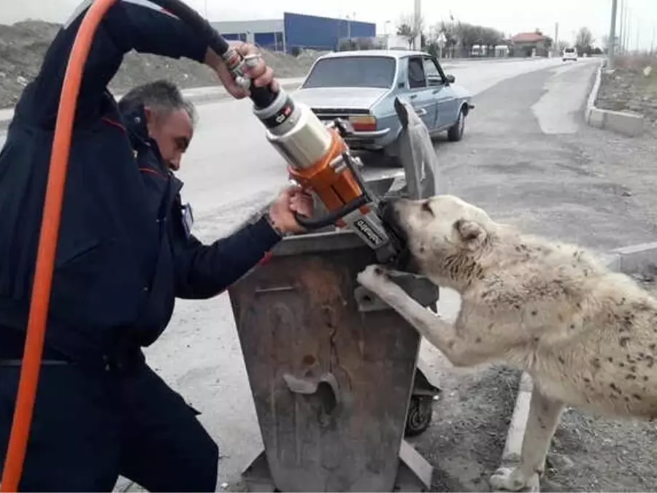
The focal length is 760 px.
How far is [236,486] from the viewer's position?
11.9ft

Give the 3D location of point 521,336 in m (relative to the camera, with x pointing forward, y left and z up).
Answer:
(3.17, -0.81, -0.37)

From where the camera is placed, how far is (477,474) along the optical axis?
368 centimetres

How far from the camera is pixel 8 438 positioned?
220cm

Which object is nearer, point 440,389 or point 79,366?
point 79,366

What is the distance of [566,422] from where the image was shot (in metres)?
4.11

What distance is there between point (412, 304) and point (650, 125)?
655 inches

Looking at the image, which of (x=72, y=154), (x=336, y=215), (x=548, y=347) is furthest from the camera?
(x=548, y=347)

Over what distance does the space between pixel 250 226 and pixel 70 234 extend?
25.8 inches

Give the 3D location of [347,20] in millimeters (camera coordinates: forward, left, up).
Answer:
(69357, -1768, 20554)

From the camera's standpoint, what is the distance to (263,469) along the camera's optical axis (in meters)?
3.42

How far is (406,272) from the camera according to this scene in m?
3.29

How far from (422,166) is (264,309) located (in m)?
0.97

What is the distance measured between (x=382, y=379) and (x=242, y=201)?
20.9ft

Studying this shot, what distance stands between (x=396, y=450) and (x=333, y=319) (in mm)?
618

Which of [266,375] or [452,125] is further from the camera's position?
[452,125]

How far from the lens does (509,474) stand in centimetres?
345

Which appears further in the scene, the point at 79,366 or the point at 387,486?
the point at 387,486

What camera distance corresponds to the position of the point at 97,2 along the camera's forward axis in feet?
6.41

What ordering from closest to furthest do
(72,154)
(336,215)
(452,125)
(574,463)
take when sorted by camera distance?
(72,154), (336,215), (574,463), (452,125)

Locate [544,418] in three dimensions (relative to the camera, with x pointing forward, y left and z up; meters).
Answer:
(3.40, -0.97, -0.77)

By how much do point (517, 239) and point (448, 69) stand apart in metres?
50.2

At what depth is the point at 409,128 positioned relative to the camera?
10.2 ft
